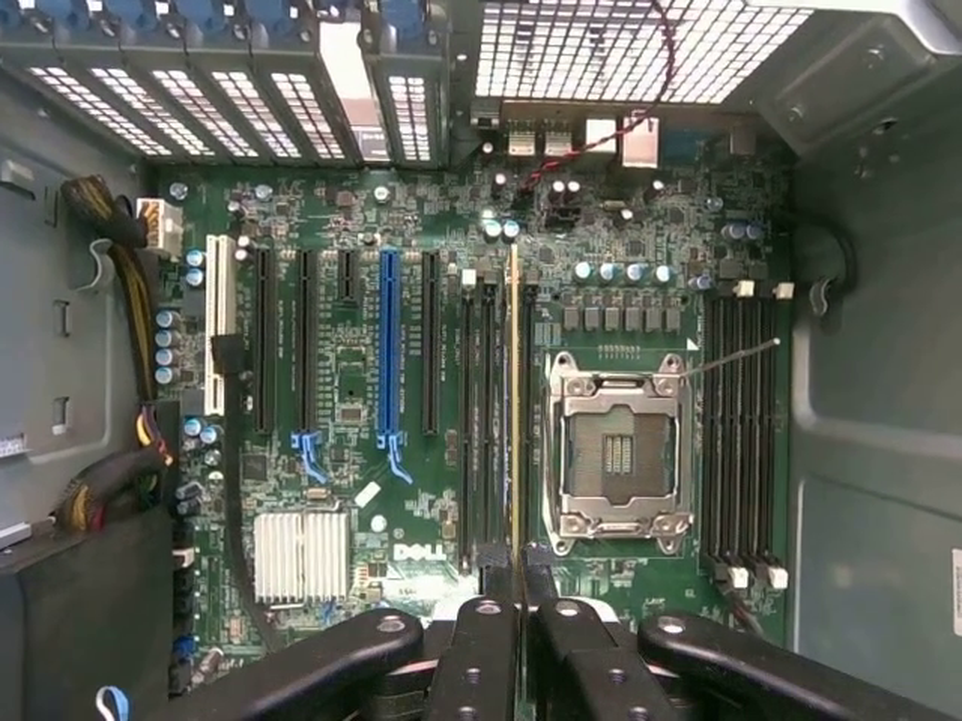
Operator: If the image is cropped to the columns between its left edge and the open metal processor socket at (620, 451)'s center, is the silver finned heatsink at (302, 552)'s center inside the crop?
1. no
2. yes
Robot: 2
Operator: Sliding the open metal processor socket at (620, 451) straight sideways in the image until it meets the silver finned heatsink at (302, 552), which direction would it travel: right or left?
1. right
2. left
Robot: 2
